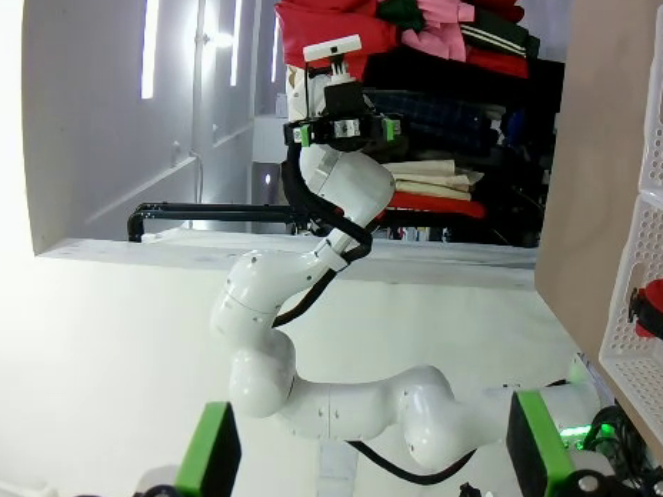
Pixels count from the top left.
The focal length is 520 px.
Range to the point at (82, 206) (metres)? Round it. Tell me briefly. Depth: 2.4 m.
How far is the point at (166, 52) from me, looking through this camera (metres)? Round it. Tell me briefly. Maybe 3.2 m.
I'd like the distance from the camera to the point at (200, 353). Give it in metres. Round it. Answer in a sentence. The depth is 2.0 m.
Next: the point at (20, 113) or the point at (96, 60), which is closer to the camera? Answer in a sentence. It looks like the point at (20, 113) is nearer.
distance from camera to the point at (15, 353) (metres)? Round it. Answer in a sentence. Its depth is about 2.1 m.
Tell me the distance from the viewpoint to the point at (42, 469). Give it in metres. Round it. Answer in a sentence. The camera is 2.4 m from the point at (42, 469).
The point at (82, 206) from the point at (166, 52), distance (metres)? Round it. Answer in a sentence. That's roughly 1.4 m.
